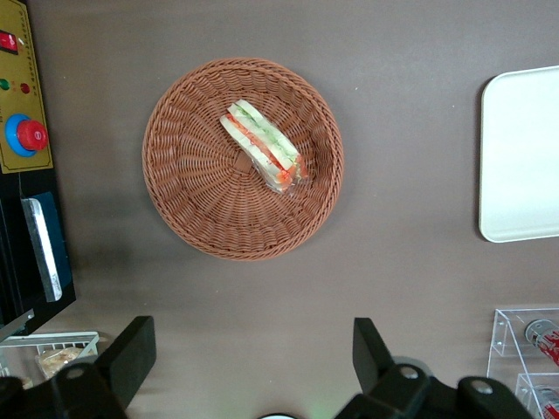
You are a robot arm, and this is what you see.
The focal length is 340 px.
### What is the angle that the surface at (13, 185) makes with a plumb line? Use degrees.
around 1 deg

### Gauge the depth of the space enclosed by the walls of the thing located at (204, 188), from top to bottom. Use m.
around 0.042 m

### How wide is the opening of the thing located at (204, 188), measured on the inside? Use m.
around 0.274 m

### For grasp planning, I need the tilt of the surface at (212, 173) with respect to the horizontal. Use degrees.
around 3 deg

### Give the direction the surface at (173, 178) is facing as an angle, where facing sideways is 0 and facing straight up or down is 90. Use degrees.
around 39 deg

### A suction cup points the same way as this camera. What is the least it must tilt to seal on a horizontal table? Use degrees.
around 14 deg

